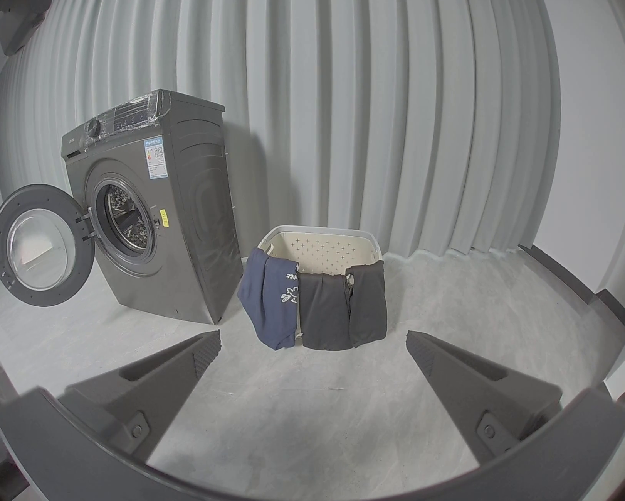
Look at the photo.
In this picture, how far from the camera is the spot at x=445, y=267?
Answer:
1111 mm
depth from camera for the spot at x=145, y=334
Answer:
666 mm
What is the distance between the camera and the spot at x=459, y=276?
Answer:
1022 mm
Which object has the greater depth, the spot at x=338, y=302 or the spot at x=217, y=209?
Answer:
the spot at x=217, y=209
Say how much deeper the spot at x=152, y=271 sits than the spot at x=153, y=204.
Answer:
124 mm
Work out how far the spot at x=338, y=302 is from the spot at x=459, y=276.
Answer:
921 mm
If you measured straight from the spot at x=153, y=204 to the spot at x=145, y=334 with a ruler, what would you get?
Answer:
579 mm
